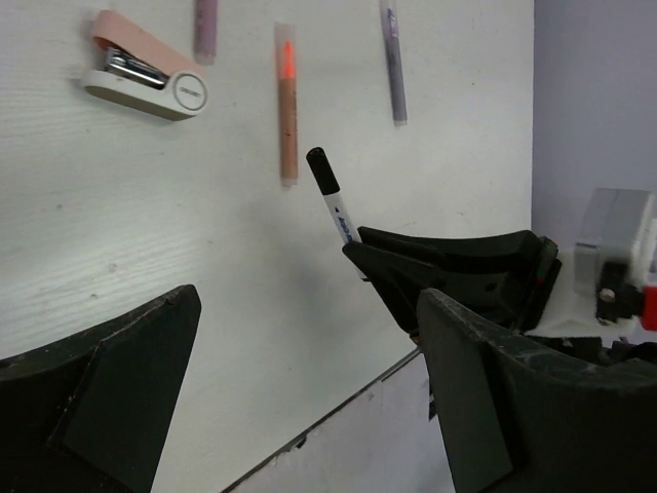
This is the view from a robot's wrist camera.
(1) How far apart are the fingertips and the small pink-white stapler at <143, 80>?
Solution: 16.3 centimetres
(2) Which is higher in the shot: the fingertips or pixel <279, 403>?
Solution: the fingertips
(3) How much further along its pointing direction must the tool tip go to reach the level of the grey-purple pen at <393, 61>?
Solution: 30.4 centimetres
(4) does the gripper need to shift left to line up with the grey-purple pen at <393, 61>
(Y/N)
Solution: N
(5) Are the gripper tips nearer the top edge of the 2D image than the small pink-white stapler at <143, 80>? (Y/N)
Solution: N
